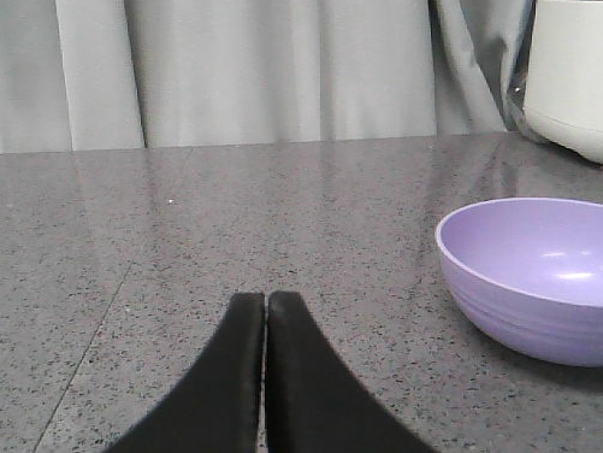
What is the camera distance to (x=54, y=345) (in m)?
0.34

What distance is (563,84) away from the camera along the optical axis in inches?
23.67

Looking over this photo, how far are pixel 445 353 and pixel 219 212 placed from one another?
10.49 inches

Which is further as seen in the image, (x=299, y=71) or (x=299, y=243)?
(x=299, y=71)

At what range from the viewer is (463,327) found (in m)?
0.35

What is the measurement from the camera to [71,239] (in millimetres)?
485

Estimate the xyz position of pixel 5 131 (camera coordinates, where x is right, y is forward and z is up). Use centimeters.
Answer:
(-37.9, 73.7, 12.1)

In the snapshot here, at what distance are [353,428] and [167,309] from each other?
318 mm

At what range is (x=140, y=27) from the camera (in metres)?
0.71

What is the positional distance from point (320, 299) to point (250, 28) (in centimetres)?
44.1

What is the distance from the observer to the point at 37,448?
26.7 centimetres

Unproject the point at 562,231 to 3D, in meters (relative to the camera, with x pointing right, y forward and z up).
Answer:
(0.163, 0.386, -0.003)

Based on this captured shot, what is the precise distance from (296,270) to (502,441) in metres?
0.19

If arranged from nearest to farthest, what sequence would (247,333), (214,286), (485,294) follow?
1. (247,333)
2. (485,294)
3. (214,286)

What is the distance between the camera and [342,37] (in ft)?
2.38

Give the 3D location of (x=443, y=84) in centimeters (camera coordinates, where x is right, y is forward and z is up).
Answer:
(17.7, 74.6, 17.8)

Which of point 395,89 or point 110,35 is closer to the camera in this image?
point 110,35

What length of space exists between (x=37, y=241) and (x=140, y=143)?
289mm

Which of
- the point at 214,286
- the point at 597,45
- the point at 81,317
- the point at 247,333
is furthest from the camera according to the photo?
the point at 597,45

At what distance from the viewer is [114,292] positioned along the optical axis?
39.9cm

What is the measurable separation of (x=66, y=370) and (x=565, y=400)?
250 millimetres

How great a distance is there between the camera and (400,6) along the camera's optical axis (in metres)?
0.70
